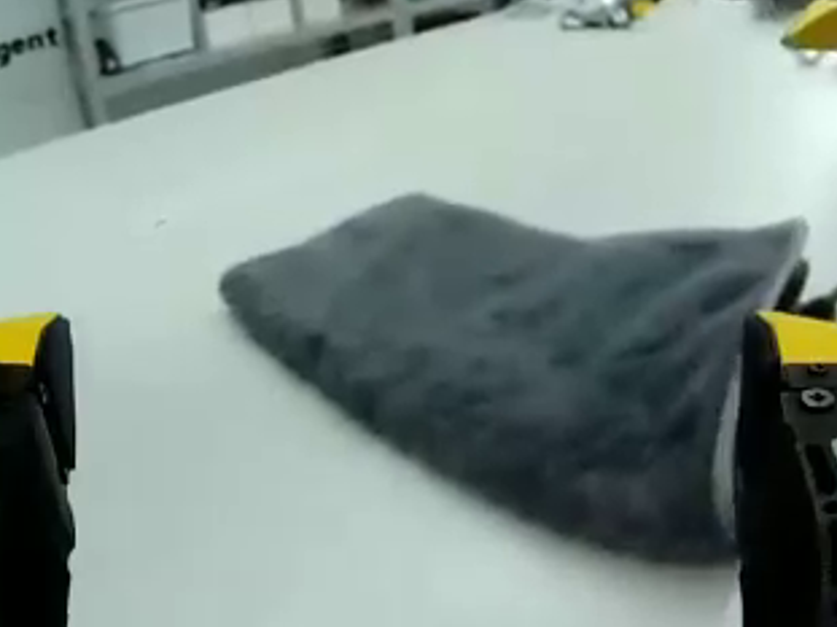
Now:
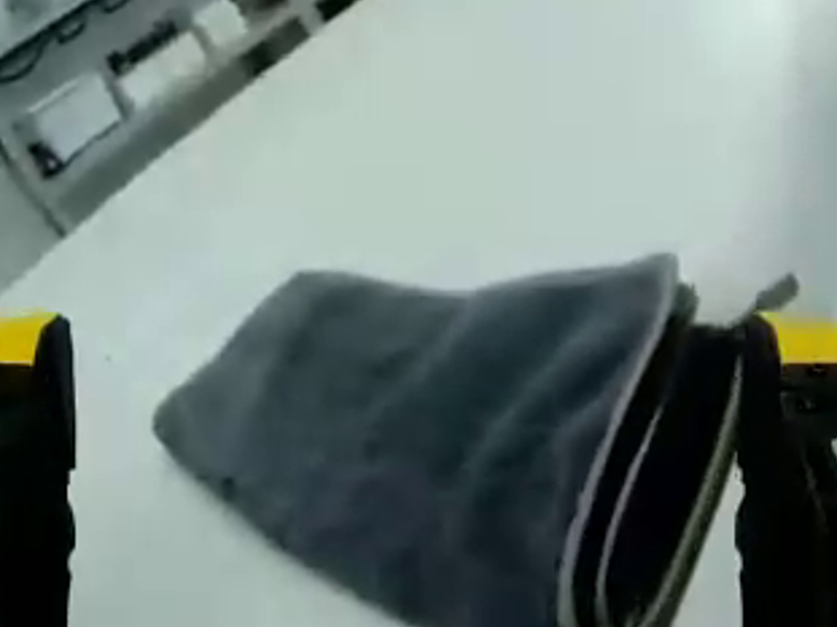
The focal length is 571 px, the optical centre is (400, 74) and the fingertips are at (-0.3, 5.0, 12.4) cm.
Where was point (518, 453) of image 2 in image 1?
[655, 342]
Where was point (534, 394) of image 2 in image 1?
[668, 304]
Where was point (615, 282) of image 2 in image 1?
[745, 239]
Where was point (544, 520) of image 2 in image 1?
[687, 401]
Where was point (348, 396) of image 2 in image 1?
[459, 293]
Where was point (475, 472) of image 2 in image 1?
[605, 356]
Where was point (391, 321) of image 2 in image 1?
[509, 245]
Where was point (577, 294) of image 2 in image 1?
[704, 246]
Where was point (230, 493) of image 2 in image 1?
[309, 357]
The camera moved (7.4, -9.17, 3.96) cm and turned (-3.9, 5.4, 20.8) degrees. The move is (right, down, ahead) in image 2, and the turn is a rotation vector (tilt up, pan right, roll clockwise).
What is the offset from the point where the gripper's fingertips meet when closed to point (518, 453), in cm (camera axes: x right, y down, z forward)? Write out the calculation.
In image 1: (655, 342)
Lens distortion: too large to triangulate
Depth ≈ 19.0 cm
Right of the camera ≈ 4.8 cm
Down from the camera ≈ 15.3 cm
From the fingertips = (right, down, depth) - fingertips = (4.8, 15.3, 19.0) - (-0.3, 5.0, 12.4) = (5.1, 10.3, 6.6) cm
If I closed now, would that point be between the fingertips? no
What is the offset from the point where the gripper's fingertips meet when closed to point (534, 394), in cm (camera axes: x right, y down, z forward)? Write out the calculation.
In image 1: (668, 304)
Lens distortion: too large to triangulate
Depth ≈ 21.3 cm
Right of the camera ≈ 5.8 cm
Down from the camera ≈ 13.8 cm
From the fingertips = (right, down, depth) - fingertips = (5.8, 13.8, 21.3) - (-0.3, 5.0, 12.4) = (6.1, 8.8, 8.9) cm
If I closed now, would that point be between the fingertips? no
